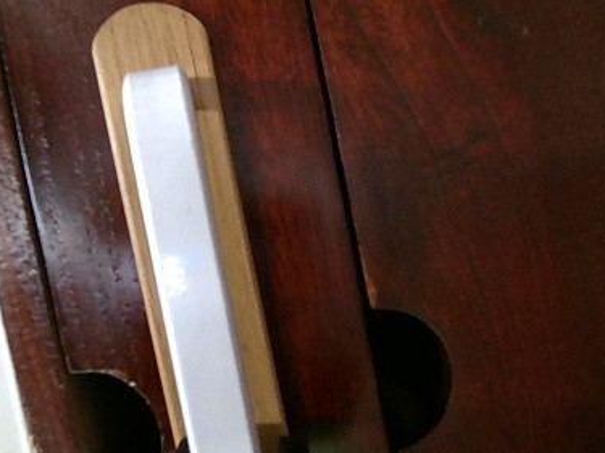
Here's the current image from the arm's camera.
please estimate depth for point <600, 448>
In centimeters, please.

17.9

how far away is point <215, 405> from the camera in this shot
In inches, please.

5.2

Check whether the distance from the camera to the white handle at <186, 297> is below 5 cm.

No

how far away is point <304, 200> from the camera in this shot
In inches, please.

6.6

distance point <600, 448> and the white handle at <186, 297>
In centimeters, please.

12.9

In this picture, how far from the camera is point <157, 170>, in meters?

0.130

